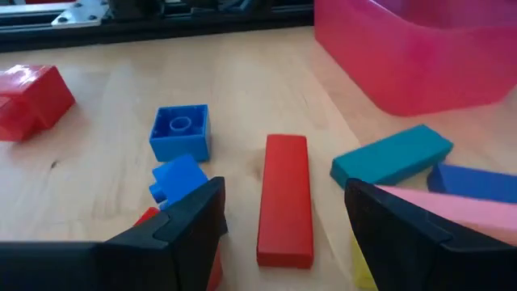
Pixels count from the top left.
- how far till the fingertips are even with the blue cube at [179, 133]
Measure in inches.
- Still 2.1in.
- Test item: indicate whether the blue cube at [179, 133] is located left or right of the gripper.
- Left for the blue cube at [179, 133].
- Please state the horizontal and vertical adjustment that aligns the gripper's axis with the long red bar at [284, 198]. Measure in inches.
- 0.1in right and 0.5in down, roughly.
